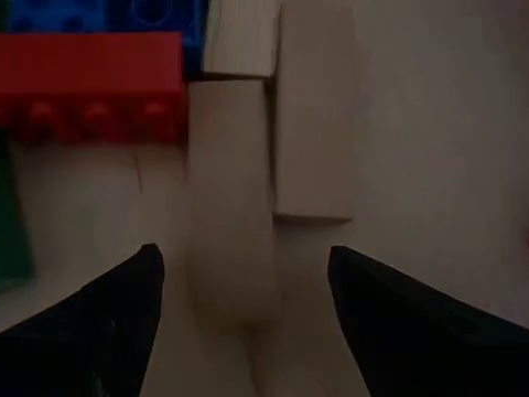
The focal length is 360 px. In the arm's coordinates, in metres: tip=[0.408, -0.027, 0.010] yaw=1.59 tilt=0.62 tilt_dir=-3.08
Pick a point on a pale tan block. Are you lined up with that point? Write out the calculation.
Pale tan block: at (230, 251)
Where the gripper would land if it went straight down: (252, 264)
Error right in the image ≈ -0.007 m
Error up in the image ≈ 0.003 m
Image right, in the arm's axes = (cos(yaw), sin(yaw)) = (cos(1.59), sin(1.59)) = (-0.019, 1.000)
Image up, in the arm's axes = (-sin(yaw), cos(yaw)) = (-1.000, -0.019)
Move = error right × image right + error up × image up = -0.007 × (-0.019, 1.000) + 0.003 × (-1.000, -0.019) = (-0.003, -0.007) m
New position = tip + move = (0.408, -0.027) + (-0.003, -0.007) = (0.405, -0.034) m
Length of the move = √((-0.003)² + (-0.007)²) = 0.008 m
Lined up (within 0.02 m)? 0.008 < 0.02, so yes
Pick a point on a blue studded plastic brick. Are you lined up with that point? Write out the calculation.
Blue studded plastic brick: at (36, 15)
Where the gripper would land if it went straight down: (252, 264)
Error right in the image ≈ -0.069 m
Error up in the image ≈ 0.078 m
Image right, in the arm's axes = (cos(yaw), sin(yaw)) = (cos(1.59), sin(1.59)) = (-0.019, 1.000)
Image up, in the arm's axes = (-sin(yaw), cos(yaw)) = (-1.000, -0.019)
Move = error right × image right + error up × image up = -0.069 × (-0.019, 1.000) + 0.078 × (-1.000, -0.019) = (-0.077, -0.070) m
New position = tip + move = (0.408, -0.027) + (-0.077, -0.070) = (0.331, -0.097) m
Length of the move = √((-0.077)² + (-0.070)²) = 0.104 m
Lined up (within 0.02 m)? 0.104 ≥ 0.02, so no
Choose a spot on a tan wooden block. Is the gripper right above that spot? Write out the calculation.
Tan wooden block: at (243, 20)
Where the gripper would land if it went straight down: (252, 264)
Error right in the image ≈ -0.001 m
Error up in the image ≈ 0.080 m
Image right, in the arm's axes = (cos(yaw), sin(yaw)) = (cos(1.59), sin(1.59)) = (-0.019, 1.000)
Image up, in the arm's axes = (-sin(yaw), cos(yaw)) = (-1.000, -0.019)
Move = error right × image right + error up × image up = -0.001 × (-0.019, 1.000) + 0.080 × (-1.000, -0.019) = (-0.080, -0.003) m
New position = tip + move = (0.408, -0.027) + (-0.080, -0.003) = (0.328, -0.030) m
Length of the move = √((-0.080)² + (-0.003)²) = 0.080 m
Lined up (within 0.02 m)? 0.080 ≥ 0.02, so no
